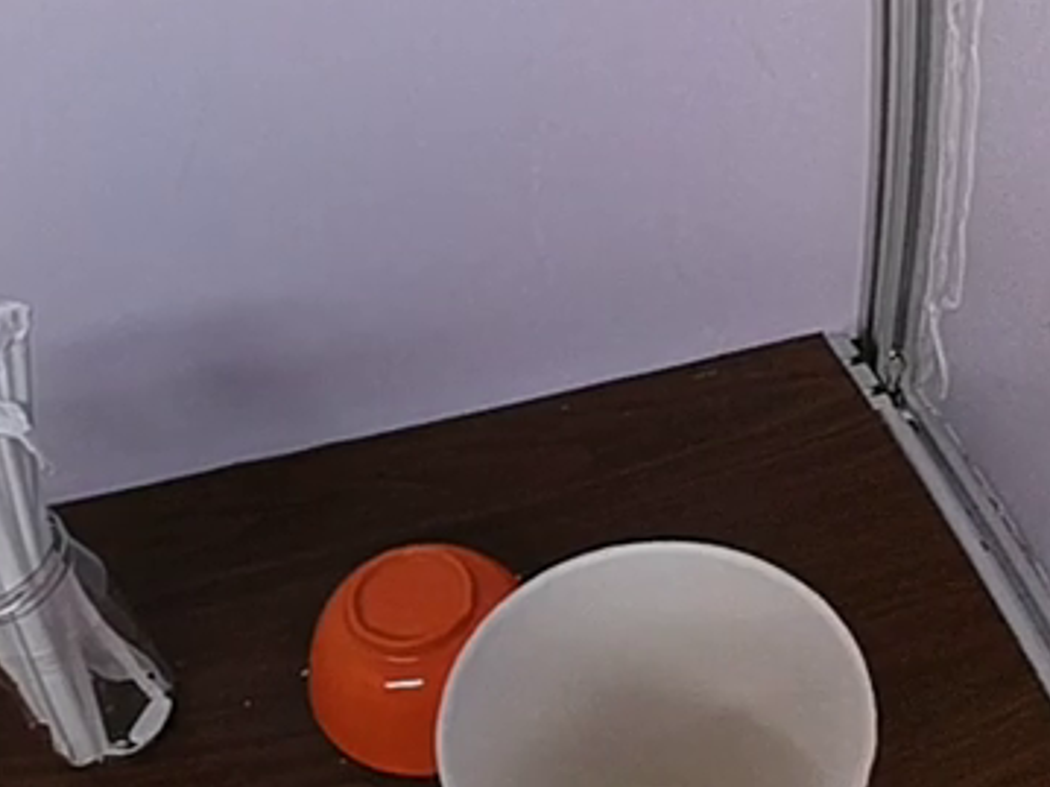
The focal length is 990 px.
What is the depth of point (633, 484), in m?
0.511
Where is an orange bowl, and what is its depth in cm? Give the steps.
Position in the image: (402, 618)
Opposite edges: (351, 756), (441, 546)
Size in pixels = √((441 - 351)² + (756 - 546)²) = 228 px
Real size ≈ 10.1 cm
Distance from the camera = focal length × real size / size in pixels = 990 × 10.1 / 228 = 43.9 cm
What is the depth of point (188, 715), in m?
0.457
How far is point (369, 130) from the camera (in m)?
0.487
